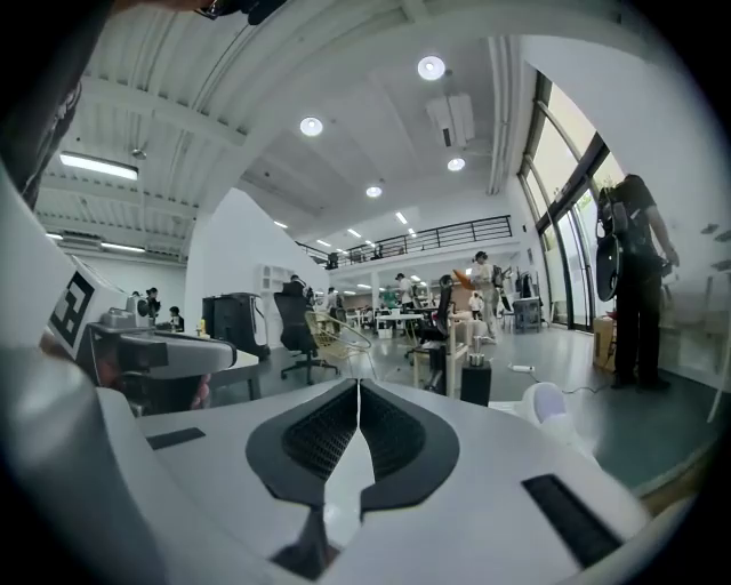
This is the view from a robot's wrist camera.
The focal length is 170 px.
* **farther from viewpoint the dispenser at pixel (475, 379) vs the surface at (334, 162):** The surface at (334, 162).
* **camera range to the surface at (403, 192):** 5.68 meters.
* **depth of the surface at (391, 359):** 2.39 meters.
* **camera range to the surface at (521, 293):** 3.69 meters.
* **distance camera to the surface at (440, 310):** 2.01 meters.
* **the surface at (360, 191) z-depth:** 5.92 meters.
